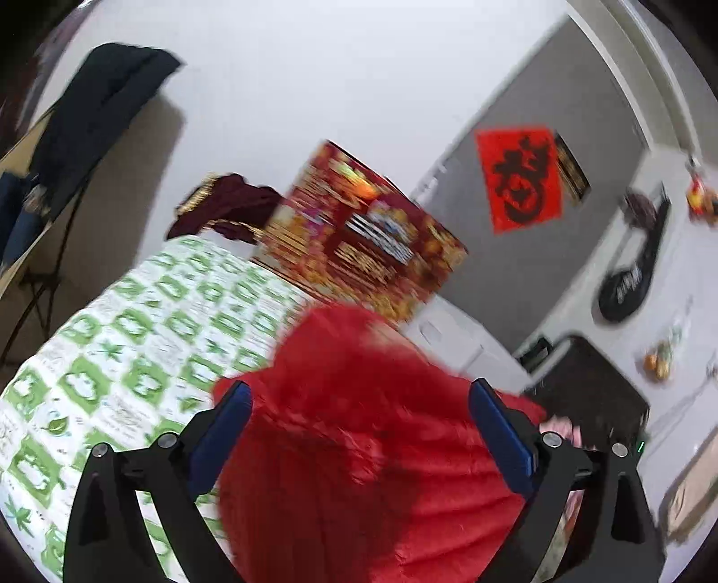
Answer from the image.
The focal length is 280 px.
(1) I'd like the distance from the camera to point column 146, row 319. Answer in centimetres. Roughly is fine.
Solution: 22 cm.
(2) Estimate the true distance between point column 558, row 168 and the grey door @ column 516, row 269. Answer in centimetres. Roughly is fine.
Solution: 39 cm.
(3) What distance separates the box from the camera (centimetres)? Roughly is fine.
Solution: 53 cm.
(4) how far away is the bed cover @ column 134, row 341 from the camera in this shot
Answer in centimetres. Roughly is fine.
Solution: 20 cm.
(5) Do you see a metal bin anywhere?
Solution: No.
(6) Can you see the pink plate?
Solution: No.
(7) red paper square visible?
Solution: Yes.
